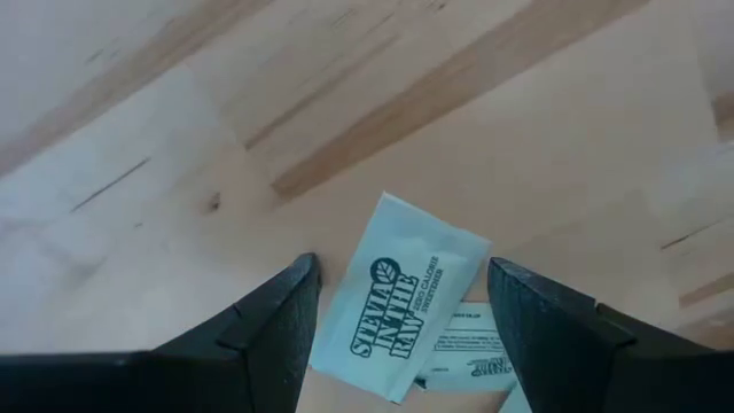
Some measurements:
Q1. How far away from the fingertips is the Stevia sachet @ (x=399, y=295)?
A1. 0.009 metres

